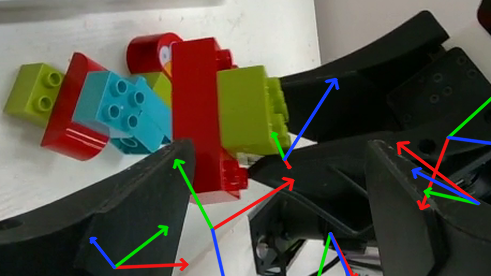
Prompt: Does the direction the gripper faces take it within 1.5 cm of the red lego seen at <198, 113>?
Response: No.

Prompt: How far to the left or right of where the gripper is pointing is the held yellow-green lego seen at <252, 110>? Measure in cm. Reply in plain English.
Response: The left/right gap between the gripper fingers and the held yellow-green lego seen at <252, 110> measures 1.3 cm left.

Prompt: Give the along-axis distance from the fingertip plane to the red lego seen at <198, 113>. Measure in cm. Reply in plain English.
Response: The remaining forward travel before the fingers are even with the red lego seen at <198, 113> is 2.1 cm.

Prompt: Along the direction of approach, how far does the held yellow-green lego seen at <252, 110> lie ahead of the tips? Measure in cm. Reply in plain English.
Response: Looking down the gripper's axis, the fingertips are behind the held yellow-green lego seen at <252, 110> by 2.0 cm.

